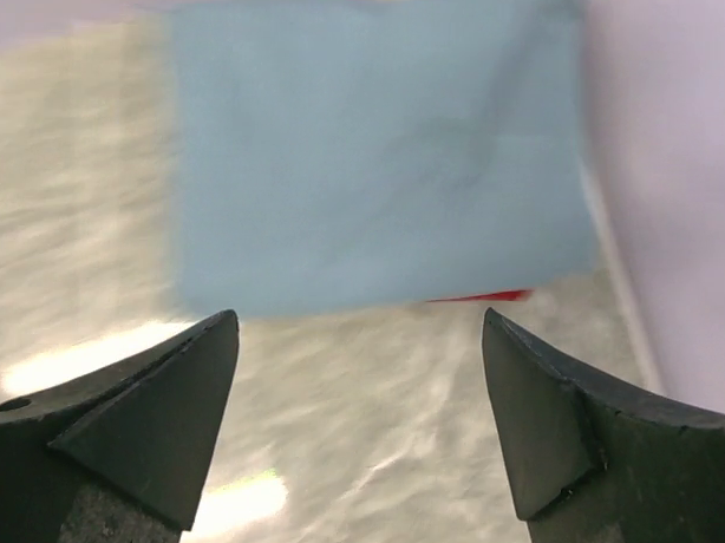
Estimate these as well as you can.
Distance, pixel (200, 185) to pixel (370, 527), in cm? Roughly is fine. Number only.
28
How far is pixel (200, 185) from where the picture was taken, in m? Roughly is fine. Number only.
0.34
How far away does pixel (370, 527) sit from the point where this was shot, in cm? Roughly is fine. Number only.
34
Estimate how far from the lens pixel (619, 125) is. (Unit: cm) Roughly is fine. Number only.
34
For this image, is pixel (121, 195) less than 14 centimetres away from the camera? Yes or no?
no
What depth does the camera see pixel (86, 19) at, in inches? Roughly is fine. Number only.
14
